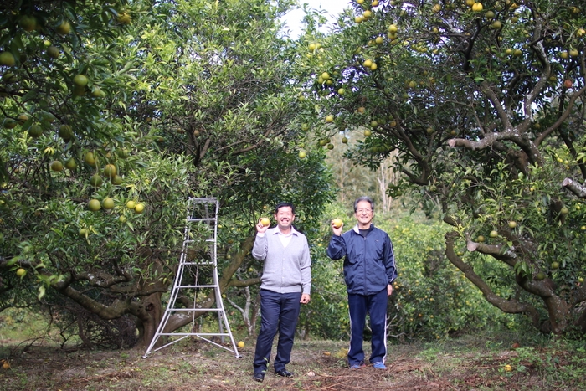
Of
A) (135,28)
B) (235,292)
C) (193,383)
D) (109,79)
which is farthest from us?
(235,292)

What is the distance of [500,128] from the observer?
5781mm

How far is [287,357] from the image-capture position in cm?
485

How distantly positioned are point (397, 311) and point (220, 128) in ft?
14.4

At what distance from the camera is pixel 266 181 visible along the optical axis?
6254 mm

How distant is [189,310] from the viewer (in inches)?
229

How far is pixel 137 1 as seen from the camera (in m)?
3.91

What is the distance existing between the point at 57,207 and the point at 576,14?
14.1 ft

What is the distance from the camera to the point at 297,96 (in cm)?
599

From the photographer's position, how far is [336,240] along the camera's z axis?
5.05 metres

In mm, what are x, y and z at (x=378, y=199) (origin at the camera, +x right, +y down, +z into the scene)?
(3026, 148, 20891)

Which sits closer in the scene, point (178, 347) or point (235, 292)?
point (178, 347)

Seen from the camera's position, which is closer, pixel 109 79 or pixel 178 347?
pixel 109 79

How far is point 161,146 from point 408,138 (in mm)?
2503

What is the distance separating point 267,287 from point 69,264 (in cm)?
158

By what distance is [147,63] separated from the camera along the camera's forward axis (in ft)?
17.5

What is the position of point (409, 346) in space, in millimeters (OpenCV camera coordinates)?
(1366, 1763, 6930)

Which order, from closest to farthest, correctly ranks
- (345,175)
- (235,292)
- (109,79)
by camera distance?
(109,79), (235,292), (345,175)

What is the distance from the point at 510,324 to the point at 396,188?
9.21 ft

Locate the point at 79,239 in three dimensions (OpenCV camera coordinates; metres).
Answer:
(-1.60, 0.33, 4.44)

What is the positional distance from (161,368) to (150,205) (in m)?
1.37

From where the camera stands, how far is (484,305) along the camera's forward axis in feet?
29.6
